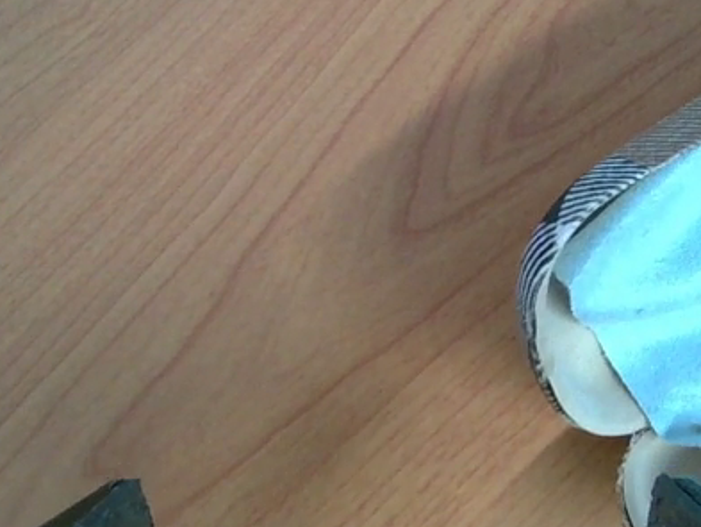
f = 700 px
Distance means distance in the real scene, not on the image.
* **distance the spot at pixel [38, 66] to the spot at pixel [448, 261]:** 0.116 m
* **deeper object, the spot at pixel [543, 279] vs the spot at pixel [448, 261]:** the spot at pixel [448, 261]
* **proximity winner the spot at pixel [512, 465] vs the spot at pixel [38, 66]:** the spot at pixel [512, 465]
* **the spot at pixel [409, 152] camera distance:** 0.167 m
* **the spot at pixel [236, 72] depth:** 0.176 m
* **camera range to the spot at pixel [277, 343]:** 0.160 m
